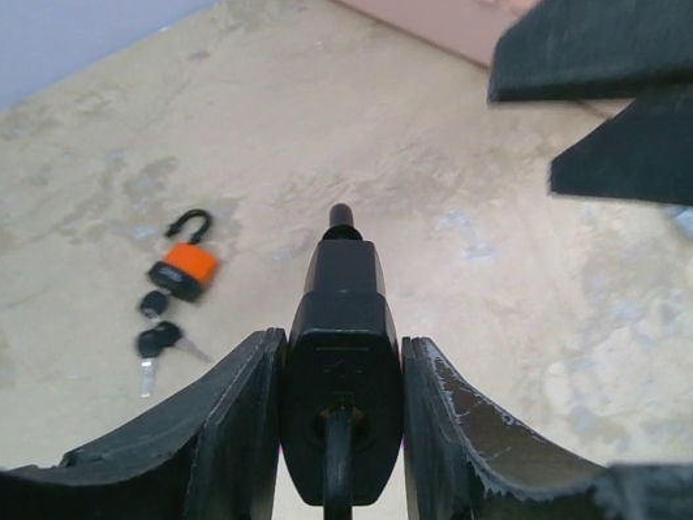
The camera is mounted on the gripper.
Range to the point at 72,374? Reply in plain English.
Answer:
Roughly 46.2 cm from the viewpoint.
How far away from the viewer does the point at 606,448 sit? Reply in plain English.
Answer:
Estimated at 41.4 cm.
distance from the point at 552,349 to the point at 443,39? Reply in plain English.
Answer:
Roughly 35.9 cm in a straight line.
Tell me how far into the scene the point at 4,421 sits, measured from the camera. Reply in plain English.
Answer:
44.5 cm or so.
